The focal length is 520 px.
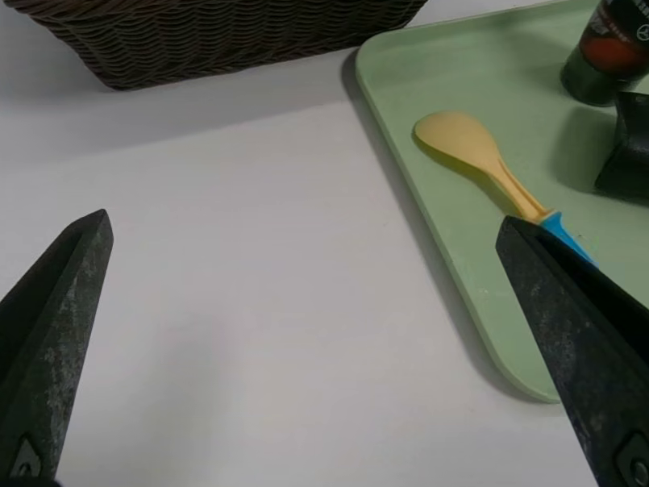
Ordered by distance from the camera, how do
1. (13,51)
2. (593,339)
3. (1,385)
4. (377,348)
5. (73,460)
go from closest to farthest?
(1,385) < (593,339) < (73,460) < (377,348) < (13,51)

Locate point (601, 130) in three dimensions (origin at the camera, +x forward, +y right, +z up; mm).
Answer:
(368, 182, 75)

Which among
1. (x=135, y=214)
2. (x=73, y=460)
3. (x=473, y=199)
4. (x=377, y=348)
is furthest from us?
(x=473, y=199)

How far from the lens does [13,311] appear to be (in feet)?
0.269

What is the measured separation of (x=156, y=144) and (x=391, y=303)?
7.03 inches

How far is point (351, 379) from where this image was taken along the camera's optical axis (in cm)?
27.0

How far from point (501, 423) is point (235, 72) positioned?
27.8cm

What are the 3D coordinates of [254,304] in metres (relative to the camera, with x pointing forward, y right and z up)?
(0.284, -0.039, -0.033)

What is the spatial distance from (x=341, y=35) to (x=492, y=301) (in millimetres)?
207

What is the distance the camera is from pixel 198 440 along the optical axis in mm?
247

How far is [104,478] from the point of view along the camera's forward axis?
0.233 m

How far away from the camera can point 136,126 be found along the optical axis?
1.097 feet

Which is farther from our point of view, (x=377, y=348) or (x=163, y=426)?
(x=377, y=348)

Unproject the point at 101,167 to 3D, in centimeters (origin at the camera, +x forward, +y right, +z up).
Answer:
(31.6, -14.2, 4.8)

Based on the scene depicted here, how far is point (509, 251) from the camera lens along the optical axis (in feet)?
0.405

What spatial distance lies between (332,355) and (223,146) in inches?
5.99

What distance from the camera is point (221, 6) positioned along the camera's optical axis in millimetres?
289

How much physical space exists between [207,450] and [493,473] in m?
0.137

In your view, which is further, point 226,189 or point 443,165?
point 443,165

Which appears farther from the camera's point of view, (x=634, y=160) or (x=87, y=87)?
(x=87, y=87)

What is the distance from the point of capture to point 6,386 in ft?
0.222

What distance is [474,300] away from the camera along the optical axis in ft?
0.940

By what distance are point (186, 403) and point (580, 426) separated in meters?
0.200
